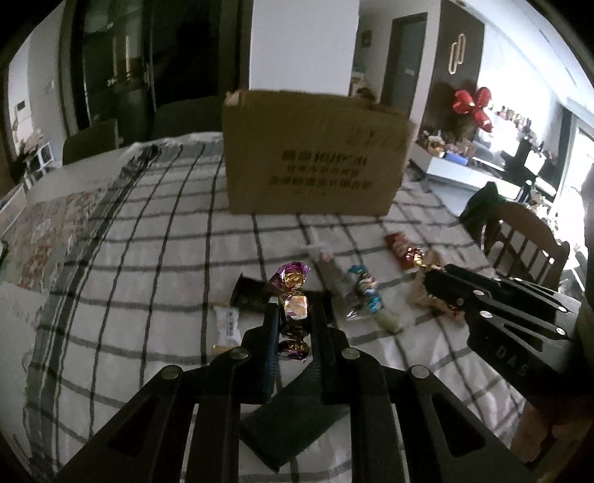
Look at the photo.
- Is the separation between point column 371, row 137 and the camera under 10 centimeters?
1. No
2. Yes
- 1.
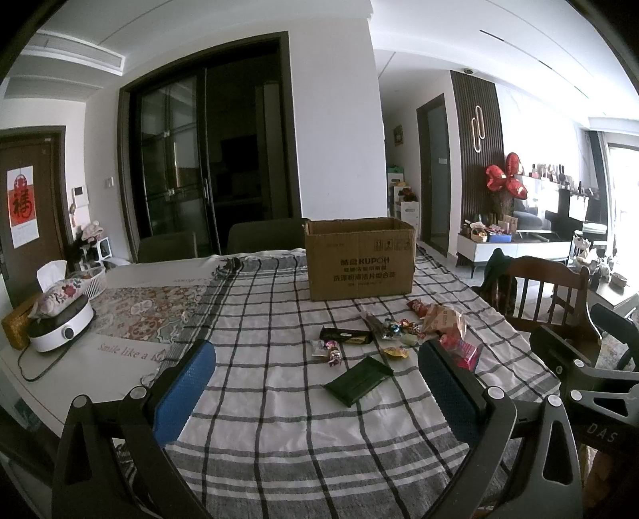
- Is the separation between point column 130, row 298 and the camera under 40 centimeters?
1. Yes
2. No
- 2.
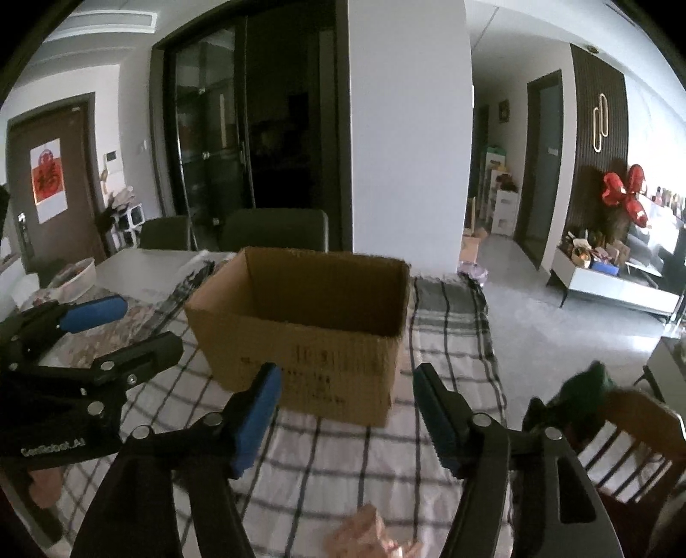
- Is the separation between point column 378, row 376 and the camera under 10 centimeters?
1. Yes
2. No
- 2.
